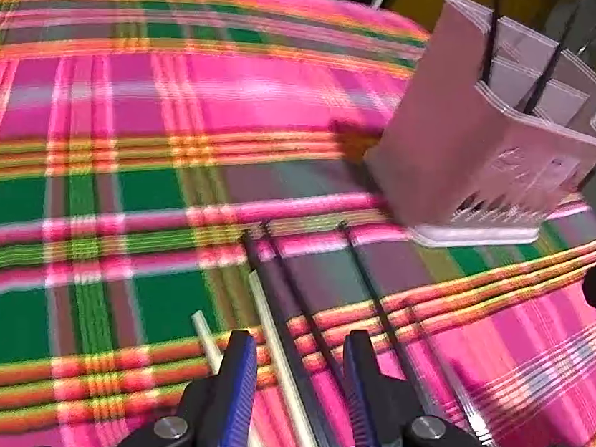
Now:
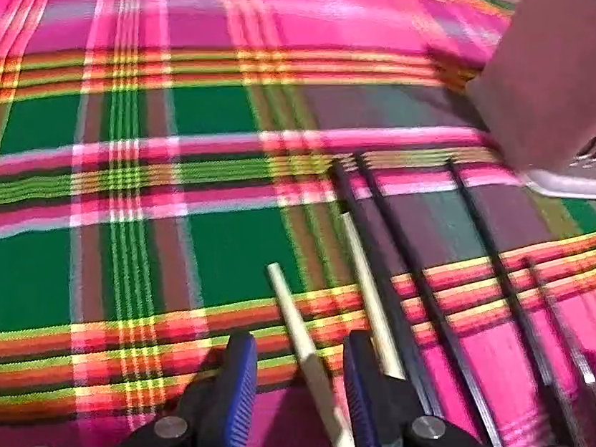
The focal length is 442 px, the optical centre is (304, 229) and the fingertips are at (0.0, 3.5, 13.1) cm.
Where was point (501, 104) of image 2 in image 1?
[392, 170]
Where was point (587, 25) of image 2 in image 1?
[459, 103]
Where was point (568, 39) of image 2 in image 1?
[444, 115]
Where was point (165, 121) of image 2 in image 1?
[114, 200]
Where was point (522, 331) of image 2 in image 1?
[400, 359]
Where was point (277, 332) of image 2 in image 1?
[199, 363]
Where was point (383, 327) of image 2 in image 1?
[281, 359]
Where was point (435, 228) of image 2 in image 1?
[327, 280]
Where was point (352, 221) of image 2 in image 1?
[258, 278]
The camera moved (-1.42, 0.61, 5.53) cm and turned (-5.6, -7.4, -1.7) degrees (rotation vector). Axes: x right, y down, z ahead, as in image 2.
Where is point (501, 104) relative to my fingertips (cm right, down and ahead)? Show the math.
In image 1: (392, 170)
Lens distortion: too large to triangulate
Depth ≈ 24.1 cm
Right of the camera ≈ 11.9 cm
Down from the camera ≈ -7.6 cm
From the fingertips = (right, down, depth) - fingertips = (11.9, -7.6, 24.1) - (0.0, 3.5, 13.1) = (11.9, -11.1, 11.0) cm
Between the fingers? no
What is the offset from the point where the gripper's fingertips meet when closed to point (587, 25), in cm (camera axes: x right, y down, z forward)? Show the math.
In image 1: (459, 103)
Lens distortion: too large to triangulate
Depth ≈ 16.8 cm
Right of the camera ≈ 14.0 cm
Down from the camera ≈ -10.1 cm
From the fingertips = (right, down, depth) - fingertips = (14.0, -10.1, 16.8) - (0.0, 3.5, 13.1) = (14.0, -13.6, 3.7) cm
Between the fingers? no
